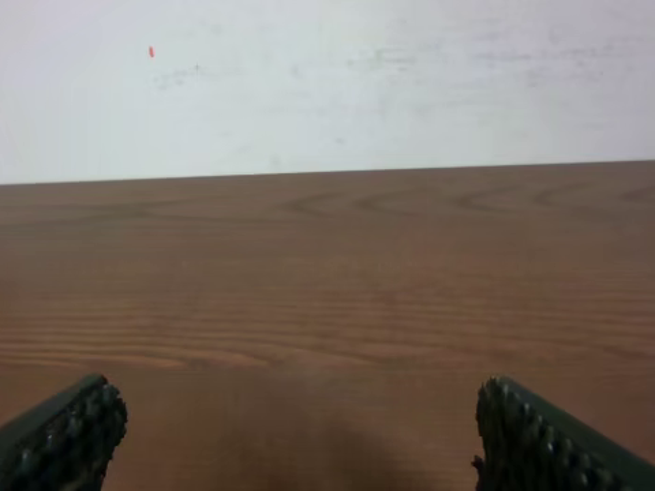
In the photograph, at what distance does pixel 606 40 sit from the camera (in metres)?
0.537

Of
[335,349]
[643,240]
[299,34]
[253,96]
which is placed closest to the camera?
[335,349]

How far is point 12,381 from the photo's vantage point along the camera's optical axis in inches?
11.92

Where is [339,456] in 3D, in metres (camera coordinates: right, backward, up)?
(0.006, -0.257, -0.123)

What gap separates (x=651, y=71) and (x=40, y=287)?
2.379 ft

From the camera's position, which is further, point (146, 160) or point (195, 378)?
point (146, 160)

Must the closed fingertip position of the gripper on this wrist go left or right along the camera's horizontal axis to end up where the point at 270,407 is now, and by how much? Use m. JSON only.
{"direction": "left", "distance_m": 0.030}

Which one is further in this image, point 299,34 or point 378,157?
point 378,157

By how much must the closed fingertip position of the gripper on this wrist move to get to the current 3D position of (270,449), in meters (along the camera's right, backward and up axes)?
(-0.027, -0.166, -0.088)

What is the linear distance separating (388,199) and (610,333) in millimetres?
266

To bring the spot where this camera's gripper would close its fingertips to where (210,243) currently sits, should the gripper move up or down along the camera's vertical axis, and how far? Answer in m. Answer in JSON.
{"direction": "up", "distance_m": 0.036}

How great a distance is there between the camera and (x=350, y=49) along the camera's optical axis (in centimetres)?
52.9

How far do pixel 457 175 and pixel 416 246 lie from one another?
18.4 cm

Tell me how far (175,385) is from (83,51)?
438mm

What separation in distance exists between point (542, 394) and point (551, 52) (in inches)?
16.90

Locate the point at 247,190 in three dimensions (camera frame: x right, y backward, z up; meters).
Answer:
(-0.103, -0.565, 0.071)

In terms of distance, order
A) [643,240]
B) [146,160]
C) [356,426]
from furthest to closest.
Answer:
[146,160] > [643,240] > [356,426]

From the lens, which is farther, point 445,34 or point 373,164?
point 373,164

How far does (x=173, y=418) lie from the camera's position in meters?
0.278

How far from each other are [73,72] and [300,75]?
11.11 inches

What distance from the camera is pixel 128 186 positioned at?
587mm

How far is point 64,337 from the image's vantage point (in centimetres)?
34.0

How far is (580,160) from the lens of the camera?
0.613 m

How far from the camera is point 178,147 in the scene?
0.581 metres

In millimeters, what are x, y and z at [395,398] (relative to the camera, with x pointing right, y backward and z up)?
(44, -292, -100)

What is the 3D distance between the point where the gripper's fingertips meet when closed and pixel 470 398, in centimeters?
22.9

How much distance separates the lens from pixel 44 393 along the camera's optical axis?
295mm
